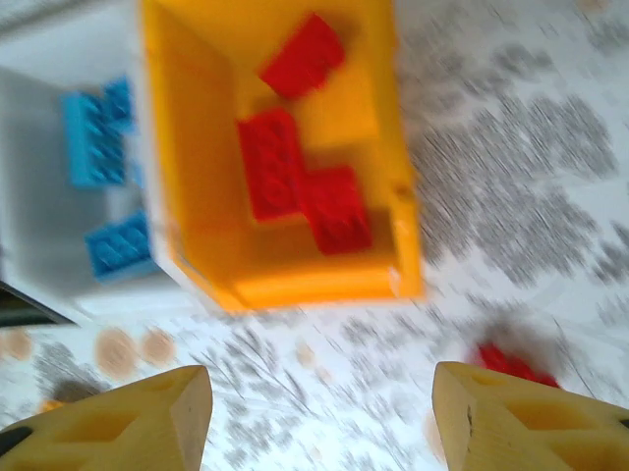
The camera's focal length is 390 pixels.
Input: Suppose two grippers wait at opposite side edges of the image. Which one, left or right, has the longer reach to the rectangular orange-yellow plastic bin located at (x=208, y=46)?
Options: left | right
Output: right
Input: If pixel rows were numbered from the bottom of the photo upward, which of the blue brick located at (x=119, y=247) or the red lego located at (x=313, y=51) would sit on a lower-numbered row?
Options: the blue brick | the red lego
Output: the blue brick
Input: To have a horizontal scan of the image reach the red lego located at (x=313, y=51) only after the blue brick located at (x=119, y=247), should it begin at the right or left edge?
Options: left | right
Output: left
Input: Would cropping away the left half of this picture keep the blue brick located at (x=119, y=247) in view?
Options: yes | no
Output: no
